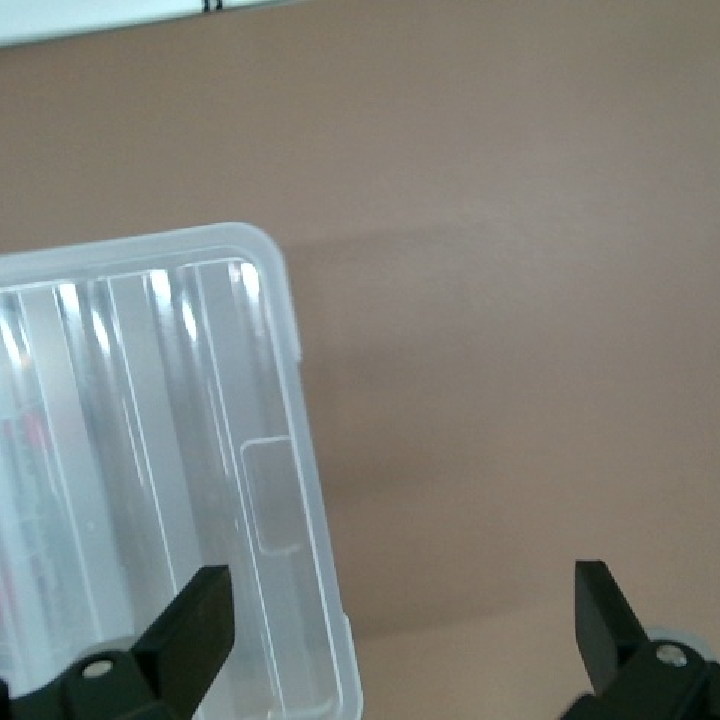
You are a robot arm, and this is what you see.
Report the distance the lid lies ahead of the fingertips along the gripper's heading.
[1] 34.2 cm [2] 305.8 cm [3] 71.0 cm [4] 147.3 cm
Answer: 1
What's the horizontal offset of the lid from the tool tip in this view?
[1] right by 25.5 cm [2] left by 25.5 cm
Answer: 2
